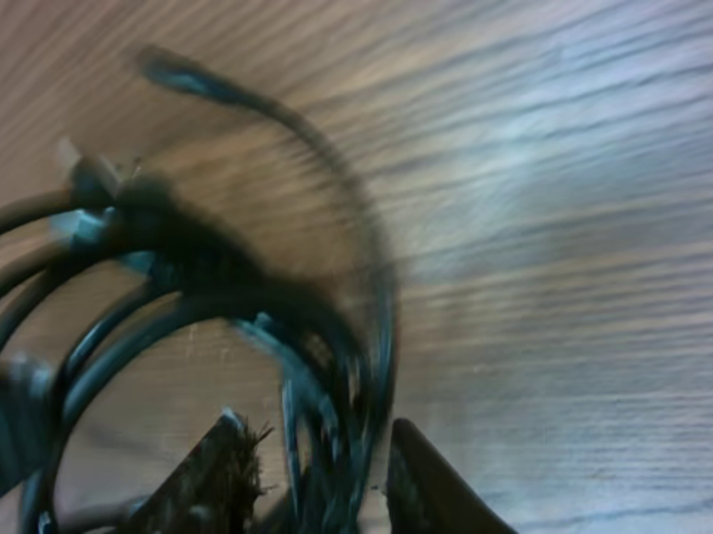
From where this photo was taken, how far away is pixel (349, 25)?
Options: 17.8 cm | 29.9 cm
17.8 cm
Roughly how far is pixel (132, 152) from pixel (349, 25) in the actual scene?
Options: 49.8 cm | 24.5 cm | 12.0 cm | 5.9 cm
12.0 cm
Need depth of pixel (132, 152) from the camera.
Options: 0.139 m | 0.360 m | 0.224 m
0.224 m
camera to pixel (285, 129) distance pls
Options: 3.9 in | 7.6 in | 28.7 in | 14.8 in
7.6 in
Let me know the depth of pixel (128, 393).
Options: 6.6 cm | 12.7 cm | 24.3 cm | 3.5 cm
24.3 cm
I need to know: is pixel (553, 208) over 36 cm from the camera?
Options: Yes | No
No
